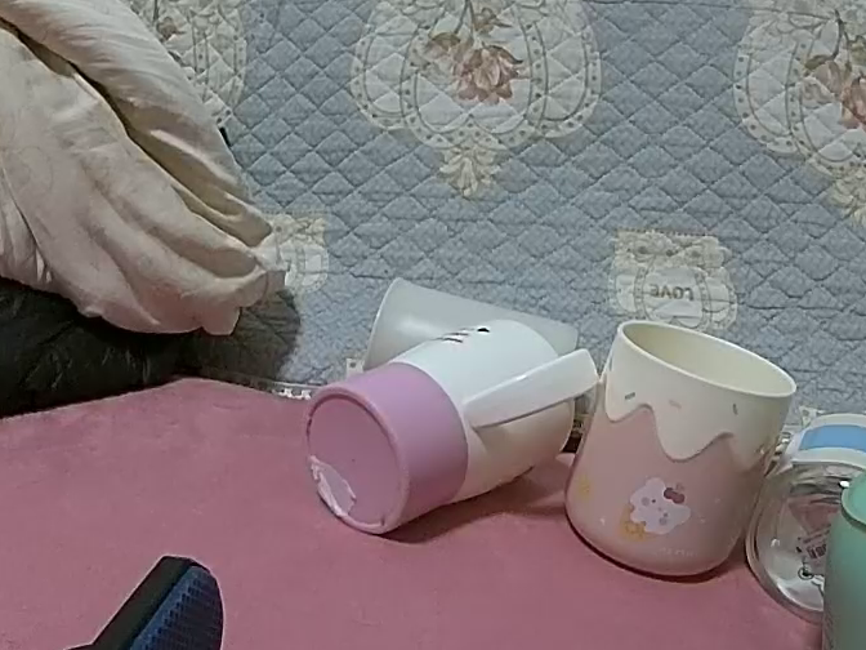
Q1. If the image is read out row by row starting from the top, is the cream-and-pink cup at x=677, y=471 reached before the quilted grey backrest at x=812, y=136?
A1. no

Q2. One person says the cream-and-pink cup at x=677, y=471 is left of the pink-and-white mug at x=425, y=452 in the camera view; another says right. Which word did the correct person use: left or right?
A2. right

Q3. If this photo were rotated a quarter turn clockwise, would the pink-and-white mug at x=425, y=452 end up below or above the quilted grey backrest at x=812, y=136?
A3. above

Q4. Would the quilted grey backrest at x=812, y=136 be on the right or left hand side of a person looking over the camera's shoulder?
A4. right

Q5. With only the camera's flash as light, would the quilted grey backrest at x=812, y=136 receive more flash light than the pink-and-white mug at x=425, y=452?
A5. no

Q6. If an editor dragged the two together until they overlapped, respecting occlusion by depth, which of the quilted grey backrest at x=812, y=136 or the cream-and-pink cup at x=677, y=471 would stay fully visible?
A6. the cream-and-pink cup

